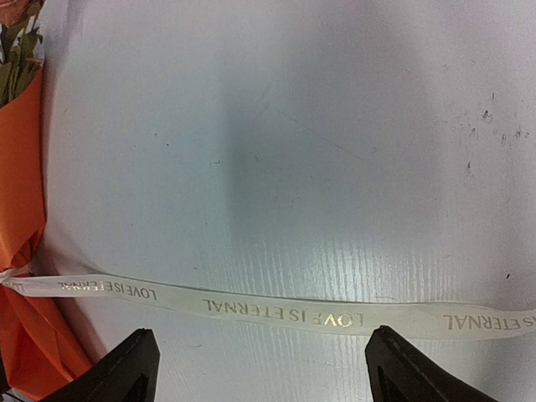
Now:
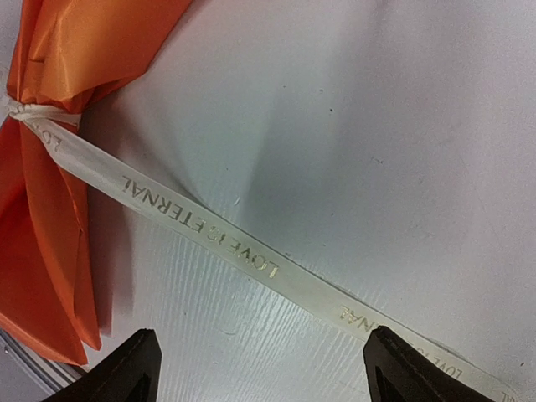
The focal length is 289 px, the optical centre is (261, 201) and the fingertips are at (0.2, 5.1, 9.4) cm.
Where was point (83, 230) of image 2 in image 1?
[57, 328]
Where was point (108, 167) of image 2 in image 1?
[49, 283]
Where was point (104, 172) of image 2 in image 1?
[49, 287]
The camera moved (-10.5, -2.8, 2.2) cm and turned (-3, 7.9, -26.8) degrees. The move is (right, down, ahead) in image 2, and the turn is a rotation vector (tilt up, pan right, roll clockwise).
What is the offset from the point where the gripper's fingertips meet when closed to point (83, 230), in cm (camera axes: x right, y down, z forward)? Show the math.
Match in image 1: (57, 328)
Lens distortion: too large to triangulate
Depth ≈ 17.3 cm
Right of the camera ≈ -12.3 cm
Down from the camera ≈ 2.0 cm
Offset = (right, down, depth) − fingertips = (-12.3, 2.0, 17.3) − (0.2, 5.1, 9.4) = (-12.5, -3.1, 7.9) cm
Would closing now pinch that exact spot? no
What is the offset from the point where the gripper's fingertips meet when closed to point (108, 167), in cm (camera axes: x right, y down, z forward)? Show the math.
Match in image 1: (49, 283)
Lens distortion: too large to triangulate
Depth ≈ 16.6 cm
Right of the camera ≈ -9.8 cm
Down from the camera ≈ -2.1 cm
Offset = (right, down, depth) − fingertips = (-9.8, -2.1, 16.6) − (0.2, 5.1, 9.4) = (-10.0, -7.2, 7.2) cm
Would closing now pinch that exact spot? no
